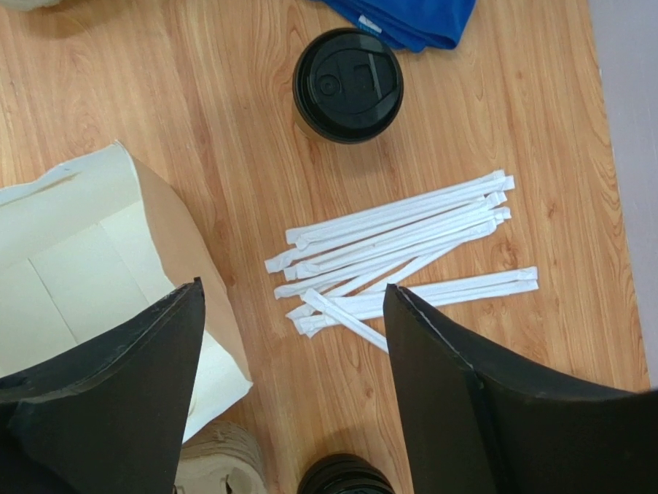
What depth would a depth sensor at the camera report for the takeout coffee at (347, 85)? 358 mm
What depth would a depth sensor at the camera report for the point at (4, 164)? 390 mm
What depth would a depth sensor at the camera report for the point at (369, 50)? 359 mm
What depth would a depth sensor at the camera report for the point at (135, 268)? 424 mm
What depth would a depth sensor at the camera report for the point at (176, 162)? 428 mm
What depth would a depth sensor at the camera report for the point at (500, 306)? 524 mm
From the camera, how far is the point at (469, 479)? 79 mm
